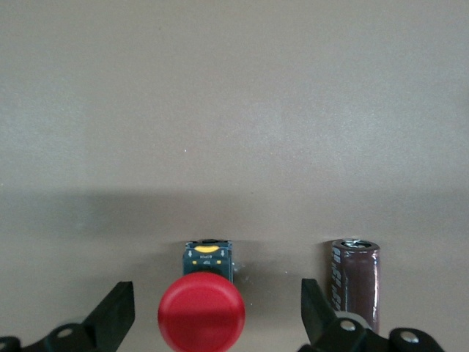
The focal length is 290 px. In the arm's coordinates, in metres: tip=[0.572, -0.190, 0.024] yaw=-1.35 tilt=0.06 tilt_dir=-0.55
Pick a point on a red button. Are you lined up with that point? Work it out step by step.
Red button: at (201, 312)
Going straight down, the gripper lands at: (218, 286)
Gap right in the picture: about -0.006 m
Gap up in the picture: about 0.007 m (measured in the arm's xy plane; from this camera angle, the point appears below the landing spot)
Picture right, in the arm's axes = (cos(yaw), sin(yaw)) = (cos(-1.35), sin(-1.35)) = (0.219, -0.976)
Picture up, in the arm's axes = (-sin(yaw), cos(yaw)) = (0.976, 0.219)
Move = gap right * picture right + gap up * picture up = -0.006 * (0.219, -0.976) + 0.007 * (0.976, 0.219) = (0.006, 0.007) m
Target = tip + move = (0.572, -0.190) + (0.006, 0.007) = (0.578, -0.183) m
Length of the move = sqrt(0.006^2 + 0.007^2) = 0.009 m
Lined up (within 0.02 m)? 0.009 < 0.02, so yes
